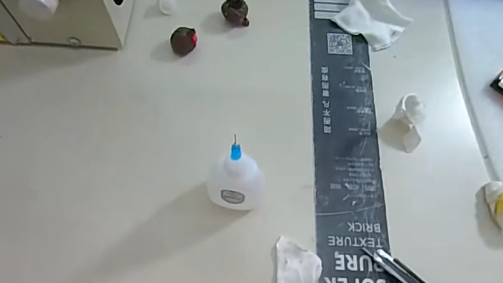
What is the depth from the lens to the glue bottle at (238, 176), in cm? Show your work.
Edge pixels: (234, 134), (234, 209)
Actual size parallel to the image plane ≈ 5.4 cm
Size in the image = 209 - 134 = 75 px
Focal length ≈ 370 px
Depth = focal length × actual size / size in the image = 370 × 5.4 / 75 = 26.6 cm
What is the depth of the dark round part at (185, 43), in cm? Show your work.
Edge pixels: (183, 26), (183, 56)
Actual size parallel to the image plane ≈ 2.9 cm
Size in the image = 56 - 26 = 30 px
Depth = focal length × actual size / size in the image = 370 × 2.9 / 30 = 35.8 cm
